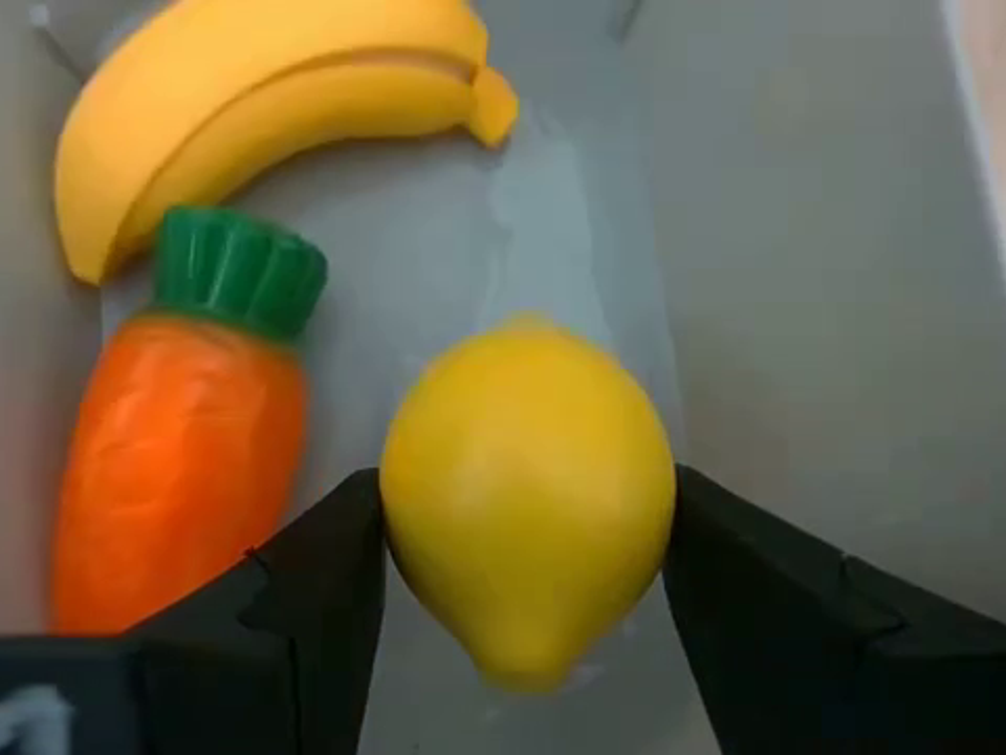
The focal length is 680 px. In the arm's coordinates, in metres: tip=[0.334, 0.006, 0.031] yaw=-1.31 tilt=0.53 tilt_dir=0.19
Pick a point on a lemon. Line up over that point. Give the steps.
Lemon: pixel (529, 498)
Going straight down, the gripper lands at: (522, 497)
Offset right in the picture ≈ -0.003 m
Offset up in the picture ≈ 0.000 m
Picture right, in the arm's axes = (cos(yaw), sin(yaw)) = (cos(-1.31), sin(-1.31)) = (0.258, -0.966)
Picture up, in the arm's axes = (-sin(yaw), cos(yaw)) = (0.966, 0.258)
Move = offset right × picture right + offset up × picture up = -0.003 × (0.258, -0.966) + 0.000 × (0.966, 0.258) = (-0.001, 0.003) m
Goal = tip + move = (0.334, 0.006) + (-0.001, 0.003) = (0.333, 0.009) m
Distance to move = √((-0.001)² + 0.003²) = 0.003 m
Lined up before moving (within 0.02 m)? 0.003 < 0.02, so yes
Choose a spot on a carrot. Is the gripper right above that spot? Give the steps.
Carrot: pixel (181, 462)
Going straight down, the gripper lands at: (522, 497)
Offset right in the picture ≈ -0.054 m
Offset up in the picture ≈ 0.005 m
Picture right, in the arm's axes = (cos(yaw), sin(yaw)) = (cos(-1.31), sin(-1.31)) = (0.258, -0.966)
Picture up, in the arm's axes = (-sin(yaw), cos(yaw)) = (0.966, 0.258)
Move = offset right × picture right + offset up × picture up = -0.054 × (0.258, -0.966) + 0.005 × (0.966, 0.258) = (-0.009, 0.053) m
Goal = tip + move = (0.334, 0.006) + (-0.009, 0.053) = (0.325, 0.059) m
Distance to move = √((-0.009)² + 0.053²) = 0.054 m
Lined up (within 0.02 m)? 0.054 ≥ 0.02, so no
